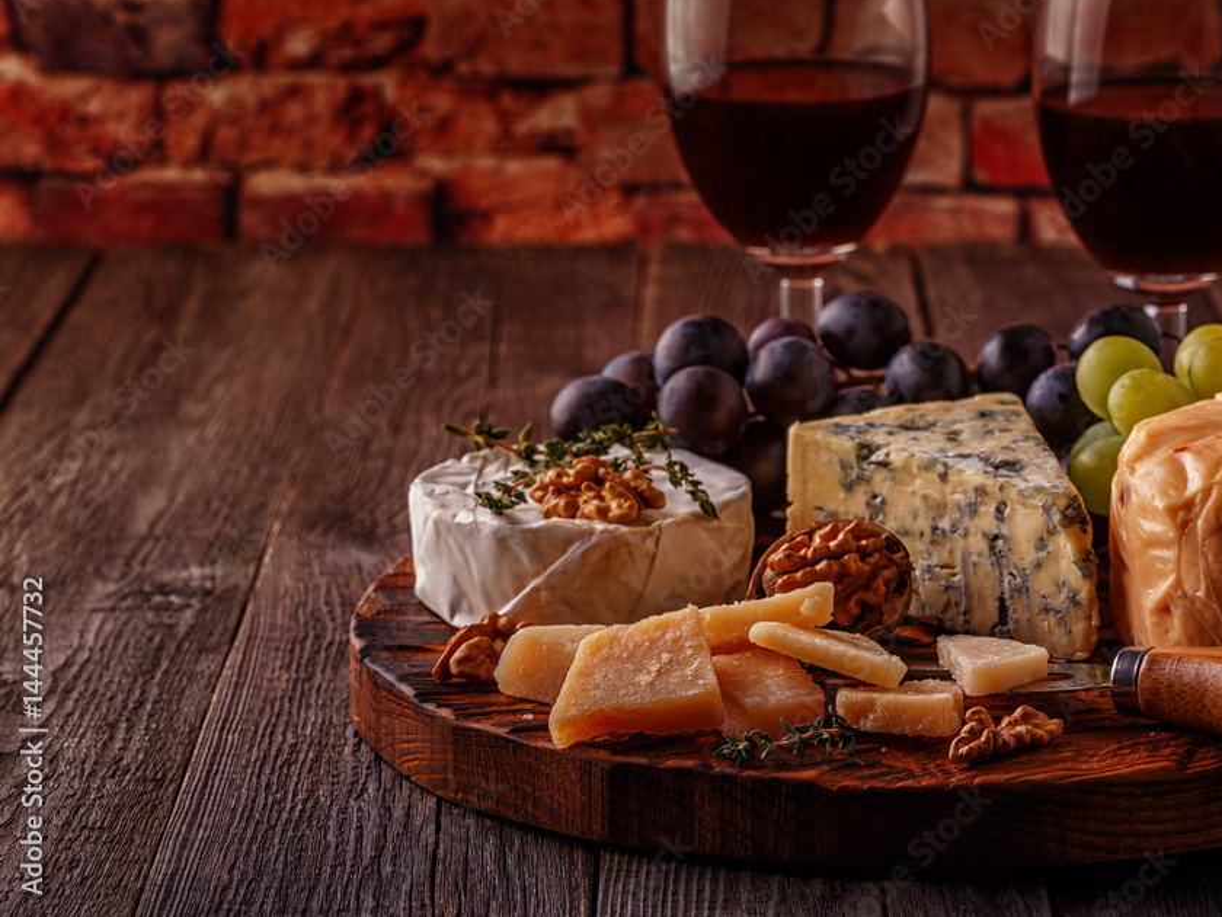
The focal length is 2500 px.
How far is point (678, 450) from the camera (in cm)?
82.9
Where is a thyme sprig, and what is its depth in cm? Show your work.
Pixel: (575, 451)
Opposite edges: (444, 428), (685, 463)
Size in pixels = sqrt((685 - 444)^2 + (463 - 428)^2) = 244 px
True size ≈ 7.9 cm
Depth = focal length * true size / size in pixels = 2500 * 7.9 / 244 = 80.9 cm
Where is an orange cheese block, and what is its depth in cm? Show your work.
Pixel: (639, 681)
Opposite edges: (550, 713), (712, 657)
Size in pixels = sqrt((712 - 550)^2 + (713 - 657)^2) = 171 px
True size ≈ 4.7 cm
Depth = focal length * true size / size in pixels = 2500 * 4.7 / 171 = 68.7 cm
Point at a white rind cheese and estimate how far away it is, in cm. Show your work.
Pixel: (575, 550)
Opposite edges: (415, 548), (749, 550)
Size in pixels = sqrt((749 - 415)^2 + (550 - 548)^2) = 334 px
True size ≈ 10.2 cm
Depth = focal length * true size / size in pixels = 2500 * 10.2 / 334 = 76.3 cm
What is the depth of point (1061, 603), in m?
0.748
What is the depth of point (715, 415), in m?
0.828
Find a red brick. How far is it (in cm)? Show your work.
Pixel: (272, 121)
Opposite edges: (168, 124), (406, 106)
Size in pixels = sqrt((406 - 168)^2 + (124 - 106)^2) = 239 px
True size ≈ 12.1 cm
Depth = focal length * true size / size in pixels = 2500 * 12.1 / 239 = 126.6 cm
